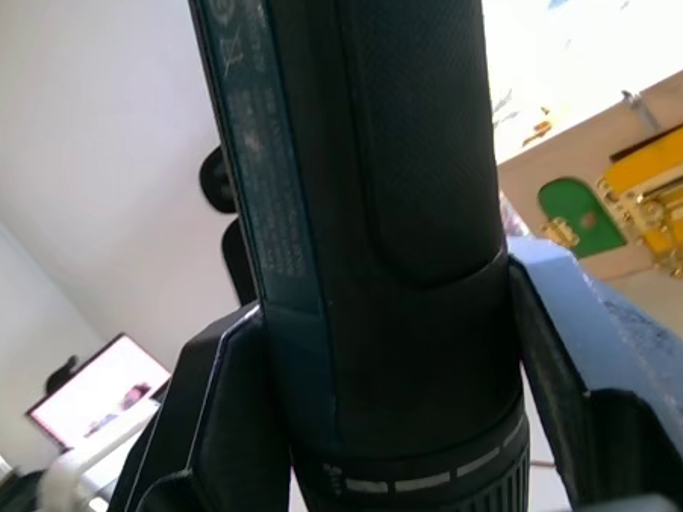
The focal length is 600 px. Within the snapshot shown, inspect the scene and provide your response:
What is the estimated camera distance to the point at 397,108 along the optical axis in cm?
6.4

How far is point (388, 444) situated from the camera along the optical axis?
0.252 ft

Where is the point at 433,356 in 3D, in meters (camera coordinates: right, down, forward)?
(0.011, 0.013, 0.074)

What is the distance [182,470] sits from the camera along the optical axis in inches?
2.38

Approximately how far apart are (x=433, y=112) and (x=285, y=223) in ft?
0.068

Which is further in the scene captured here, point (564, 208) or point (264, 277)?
point (564, 208)

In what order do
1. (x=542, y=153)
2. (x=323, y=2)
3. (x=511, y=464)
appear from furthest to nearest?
(x=542, y=153), (x=511, y=464), (x=323, y=2)

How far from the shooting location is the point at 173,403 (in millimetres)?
72

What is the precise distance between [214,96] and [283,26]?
0.048 feet

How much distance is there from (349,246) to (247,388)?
25 millimetres

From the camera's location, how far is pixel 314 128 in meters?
0.063

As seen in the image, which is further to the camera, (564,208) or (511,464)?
(564,208)

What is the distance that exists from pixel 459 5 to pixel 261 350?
5.1 cm

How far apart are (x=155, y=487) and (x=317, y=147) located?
0.039m

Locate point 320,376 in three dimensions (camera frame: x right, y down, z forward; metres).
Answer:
(-0.003, 0.015, 0.075)

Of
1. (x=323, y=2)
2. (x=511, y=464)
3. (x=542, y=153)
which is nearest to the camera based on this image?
(x=323, y=2)

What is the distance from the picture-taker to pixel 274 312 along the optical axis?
0.077 metres

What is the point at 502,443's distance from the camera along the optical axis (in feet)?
0.270

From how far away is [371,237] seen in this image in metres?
0.067

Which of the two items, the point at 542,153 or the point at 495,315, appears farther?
the point at 542,153

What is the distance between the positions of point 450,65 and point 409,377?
0.122ft

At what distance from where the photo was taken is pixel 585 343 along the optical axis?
0.062 meters

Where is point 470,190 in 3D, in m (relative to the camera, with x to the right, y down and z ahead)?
(0.015, -0.008, 0.071)
